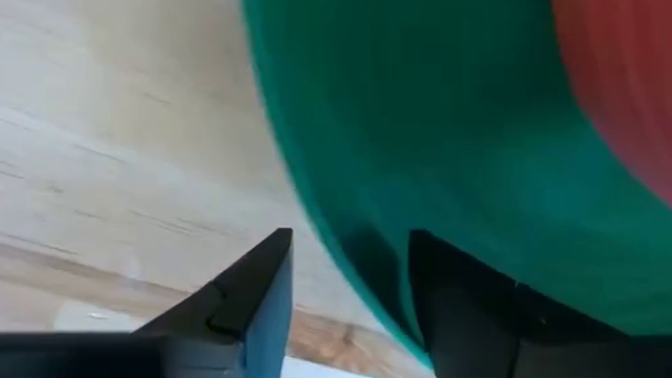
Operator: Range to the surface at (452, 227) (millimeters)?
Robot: 119 mm.
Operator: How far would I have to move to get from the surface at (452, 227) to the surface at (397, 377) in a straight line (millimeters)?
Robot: 53 mm.
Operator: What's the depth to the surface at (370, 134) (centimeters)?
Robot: 10.9 cm.
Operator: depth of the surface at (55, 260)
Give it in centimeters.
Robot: 10.3 cm.
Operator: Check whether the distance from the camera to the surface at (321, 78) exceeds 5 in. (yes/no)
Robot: No.
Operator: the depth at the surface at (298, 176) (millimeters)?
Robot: 102 mm.
